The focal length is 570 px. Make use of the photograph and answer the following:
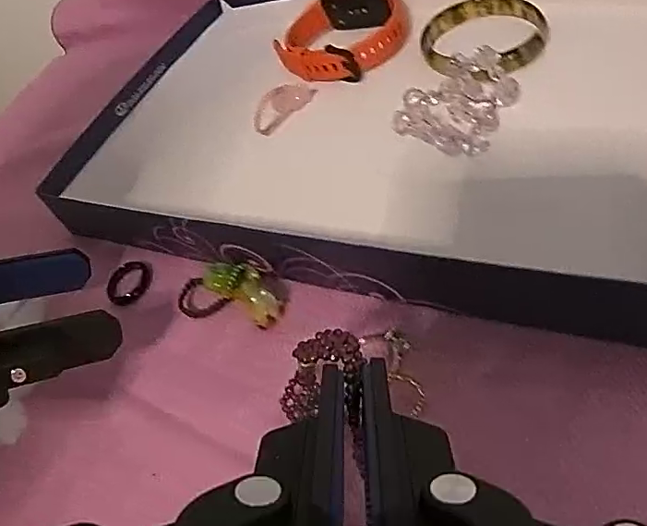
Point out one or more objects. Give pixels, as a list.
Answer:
- small ring (396,341)
- purple beaded bracelet (321,373)

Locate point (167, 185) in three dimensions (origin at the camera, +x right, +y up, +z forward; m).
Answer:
(-0.078, 0.038, 0.272)

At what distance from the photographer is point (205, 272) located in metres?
0.21

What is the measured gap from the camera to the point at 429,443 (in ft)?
0.31

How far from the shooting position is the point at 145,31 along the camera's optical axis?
48.1 centimetres

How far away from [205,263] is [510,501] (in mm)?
176

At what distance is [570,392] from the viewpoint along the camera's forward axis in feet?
0.46

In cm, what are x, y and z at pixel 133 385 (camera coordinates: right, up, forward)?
(-7.2, -4.7, 20.3)

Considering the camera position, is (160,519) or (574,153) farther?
(574,153)

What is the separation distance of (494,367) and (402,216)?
0.07 m

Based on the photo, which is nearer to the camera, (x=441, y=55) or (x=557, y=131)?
(x=557, y=131)

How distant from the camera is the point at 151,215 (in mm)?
212

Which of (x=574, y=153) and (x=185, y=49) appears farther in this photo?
(x=185, y=49)

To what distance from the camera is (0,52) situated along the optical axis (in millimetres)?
765

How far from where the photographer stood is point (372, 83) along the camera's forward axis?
0.848ft

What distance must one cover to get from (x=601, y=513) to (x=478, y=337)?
64mm

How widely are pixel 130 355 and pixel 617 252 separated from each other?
0.18 meters

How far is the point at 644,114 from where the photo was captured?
0.19 meters
